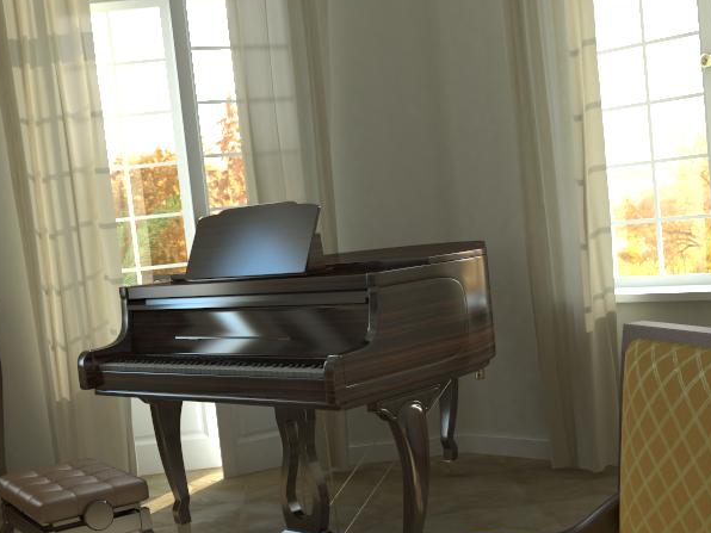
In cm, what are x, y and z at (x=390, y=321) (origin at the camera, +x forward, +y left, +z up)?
(358, -12, -19)

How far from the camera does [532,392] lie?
5.52m

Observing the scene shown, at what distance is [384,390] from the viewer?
11.6 feet

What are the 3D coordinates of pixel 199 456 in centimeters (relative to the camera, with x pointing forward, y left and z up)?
(611, 90, -110)

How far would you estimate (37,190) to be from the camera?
18.2ft

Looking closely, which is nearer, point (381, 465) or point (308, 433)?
point (308, 433)

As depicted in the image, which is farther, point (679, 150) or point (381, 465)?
point (381, 465)

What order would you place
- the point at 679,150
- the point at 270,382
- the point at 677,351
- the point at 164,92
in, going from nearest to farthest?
the point at 677,351 < the point at 270,382 < the point at 679,150 < the point at 164,92

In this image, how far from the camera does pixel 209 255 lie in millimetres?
4291

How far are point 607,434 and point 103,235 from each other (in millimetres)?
2763

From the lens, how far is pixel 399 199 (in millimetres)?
5789

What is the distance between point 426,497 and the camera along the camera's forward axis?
12.1 feet

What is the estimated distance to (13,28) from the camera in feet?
18.1

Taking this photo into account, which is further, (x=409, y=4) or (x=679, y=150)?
(x=409, y=4)

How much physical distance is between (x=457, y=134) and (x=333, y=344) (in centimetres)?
229

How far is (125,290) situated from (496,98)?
2191 mm

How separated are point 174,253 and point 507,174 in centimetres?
195

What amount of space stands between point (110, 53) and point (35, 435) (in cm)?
217

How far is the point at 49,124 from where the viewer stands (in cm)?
553

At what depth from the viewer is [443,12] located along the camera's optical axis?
5.68 meters

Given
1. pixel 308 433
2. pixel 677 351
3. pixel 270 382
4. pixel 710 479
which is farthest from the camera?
pixel 308 433

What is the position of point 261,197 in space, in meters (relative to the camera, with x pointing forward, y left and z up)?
(5.49, 0.48, 0.36)

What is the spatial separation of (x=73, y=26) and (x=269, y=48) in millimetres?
1023
